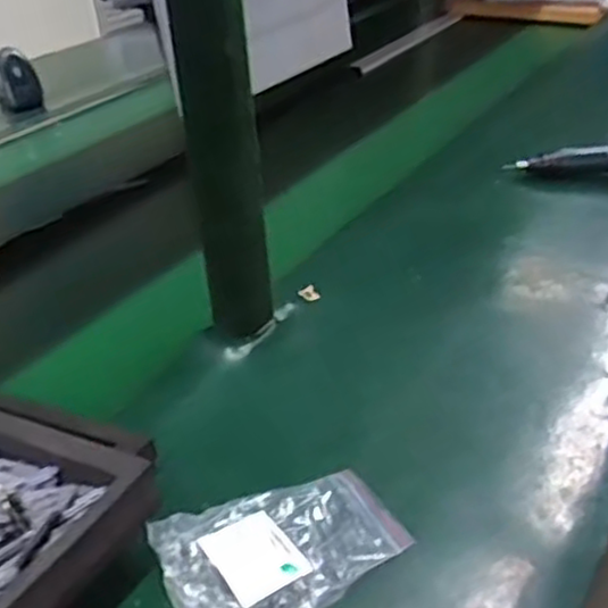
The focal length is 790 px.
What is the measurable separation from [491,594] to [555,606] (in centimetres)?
4.0

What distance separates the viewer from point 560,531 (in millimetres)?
547

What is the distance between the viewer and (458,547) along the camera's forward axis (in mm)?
525

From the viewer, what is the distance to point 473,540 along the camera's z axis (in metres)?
0.53

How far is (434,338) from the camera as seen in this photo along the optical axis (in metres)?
0.74

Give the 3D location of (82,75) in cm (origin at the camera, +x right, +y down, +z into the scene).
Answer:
(-61.7, -63.5, 225.8)

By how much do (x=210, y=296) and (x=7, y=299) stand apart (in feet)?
1.20

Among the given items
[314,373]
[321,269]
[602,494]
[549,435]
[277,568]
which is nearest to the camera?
[277,568]

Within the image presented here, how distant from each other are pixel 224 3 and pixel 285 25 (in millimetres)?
540

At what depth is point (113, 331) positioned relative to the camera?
0.76 metres

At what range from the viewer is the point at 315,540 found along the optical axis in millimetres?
526

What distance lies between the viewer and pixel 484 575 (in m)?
0.51

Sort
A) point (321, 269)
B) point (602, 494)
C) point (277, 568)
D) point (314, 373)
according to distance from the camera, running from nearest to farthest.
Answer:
point (277, 568)
point (602, 494)
point (314, 373)
point (321, 269)

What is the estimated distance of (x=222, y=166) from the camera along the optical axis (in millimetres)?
666

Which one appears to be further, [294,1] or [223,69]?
[294,1]

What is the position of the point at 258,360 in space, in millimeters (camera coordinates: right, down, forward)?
(-41, 52, 717)

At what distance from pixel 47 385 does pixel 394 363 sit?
31.7 centimetres

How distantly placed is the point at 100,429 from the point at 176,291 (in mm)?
191

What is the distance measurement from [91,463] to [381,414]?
0.868 ft

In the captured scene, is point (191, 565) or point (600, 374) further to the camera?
point (600, 374)

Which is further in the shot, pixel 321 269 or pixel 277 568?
pixel 321 269

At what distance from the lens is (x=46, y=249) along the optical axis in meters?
1.00

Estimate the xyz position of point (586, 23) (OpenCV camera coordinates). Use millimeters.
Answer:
(556, -551, 1572)
